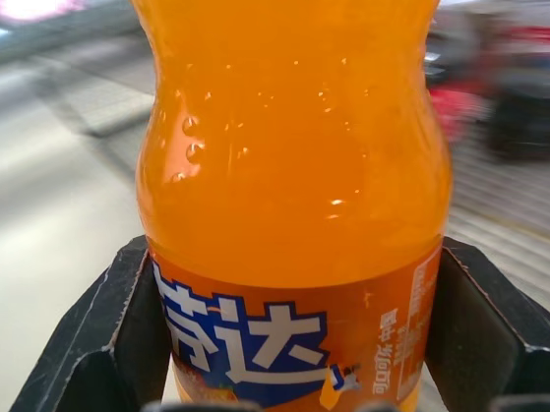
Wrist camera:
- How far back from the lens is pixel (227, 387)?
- about 6.8 centimetres
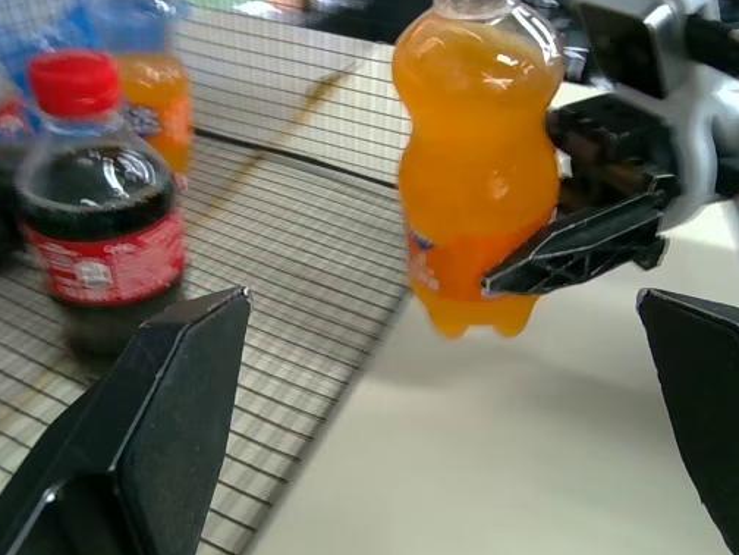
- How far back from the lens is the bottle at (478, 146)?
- about 20.0 centimetres
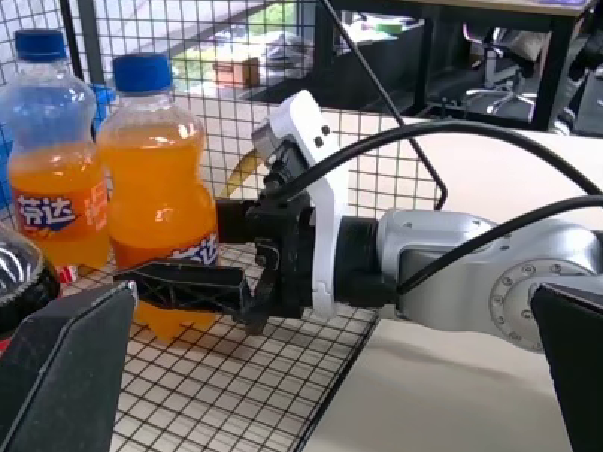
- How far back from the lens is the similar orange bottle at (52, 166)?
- about 36.6 centimetres
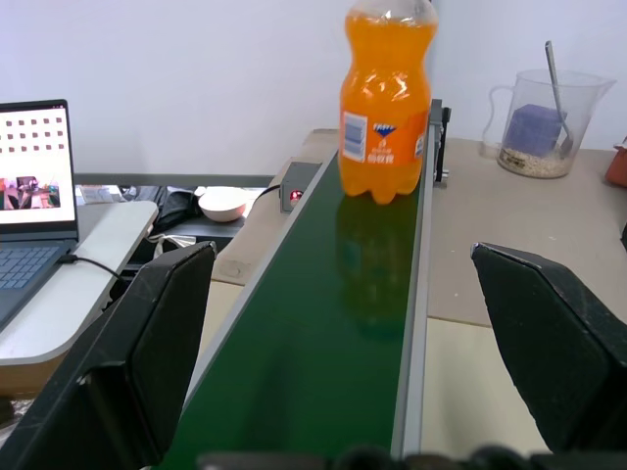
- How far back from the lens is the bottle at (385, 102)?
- about 24.2 centimetres
